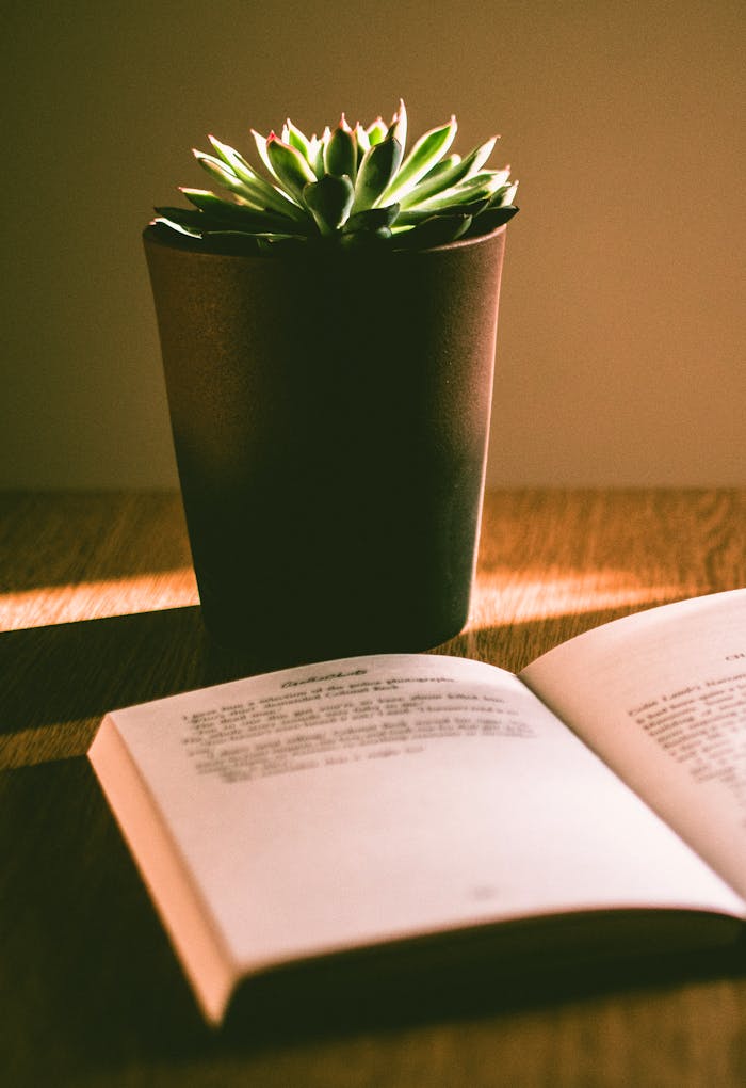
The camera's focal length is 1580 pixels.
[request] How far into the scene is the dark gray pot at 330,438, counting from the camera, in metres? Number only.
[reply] 0.482
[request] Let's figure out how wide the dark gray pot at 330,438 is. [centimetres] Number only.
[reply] 12.3
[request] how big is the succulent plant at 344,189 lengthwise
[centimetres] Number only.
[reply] 10.9
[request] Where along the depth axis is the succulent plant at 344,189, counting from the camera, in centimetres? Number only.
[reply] 45.7
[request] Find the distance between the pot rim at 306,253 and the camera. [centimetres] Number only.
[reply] 46.5
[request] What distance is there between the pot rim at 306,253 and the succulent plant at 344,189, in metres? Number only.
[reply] 0.022
